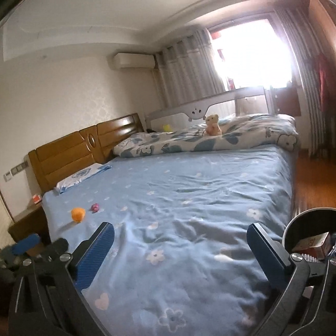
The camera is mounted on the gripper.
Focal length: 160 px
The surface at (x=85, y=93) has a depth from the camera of 1.8 m.
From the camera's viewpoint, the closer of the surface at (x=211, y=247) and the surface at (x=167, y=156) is the surface at (x=211, y=247).
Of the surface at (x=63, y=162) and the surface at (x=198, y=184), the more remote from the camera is the surface at (x=63, y=162).
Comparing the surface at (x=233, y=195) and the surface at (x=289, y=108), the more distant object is the surface at (x=289, y=108).
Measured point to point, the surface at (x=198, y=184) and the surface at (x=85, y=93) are 2.0 m apart.
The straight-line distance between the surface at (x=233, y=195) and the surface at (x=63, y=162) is 1.8 m.
